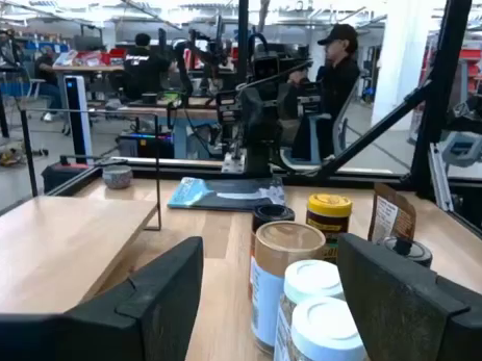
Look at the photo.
Where's the white jars at <323, 323> relative to you, gripper frame, all three ways? Answer in a sentence.
Answer:
To bring the fingertips to the white jars at <323, 323>, the gripper must move 3.9 cm right, 8.7 cm down and 6.4 cm forward.
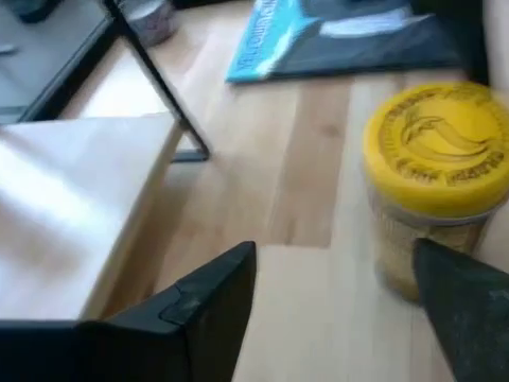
Where's the jar at <443, 159> relative to you, gripper frame, all three ways? Answer in a sentence.
Answer:
To bring the fingertips to the jar at <443, 159>, the gripper must move 3.1 cm right, 3.1 cm up and 0.1 cm forward.
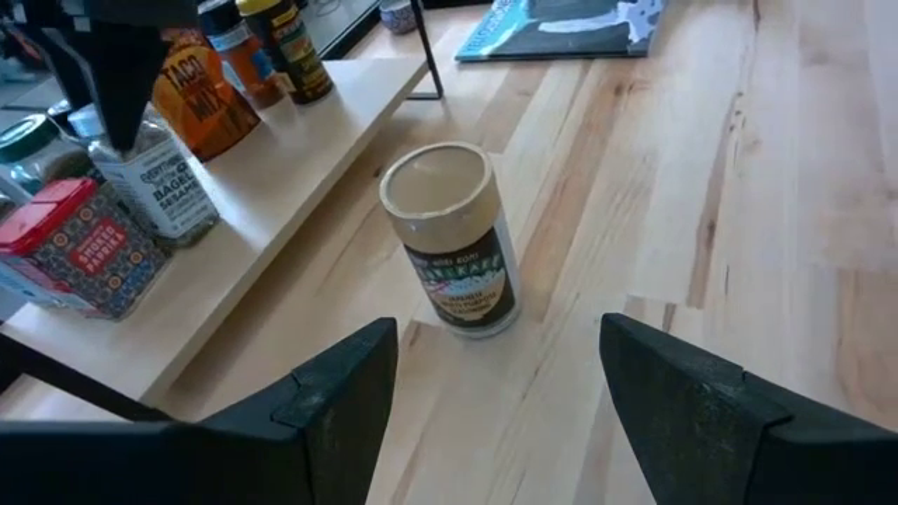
Where's the orange packet at <204, 97> relative to you, gripper frame, all three ways? Answer in a sentence.
Answer:
To bring the fingertips to the orange packet at <204, 97>, the gripper must move 24.6 cm left, 5.2 cm up and 35.6 cm forward.
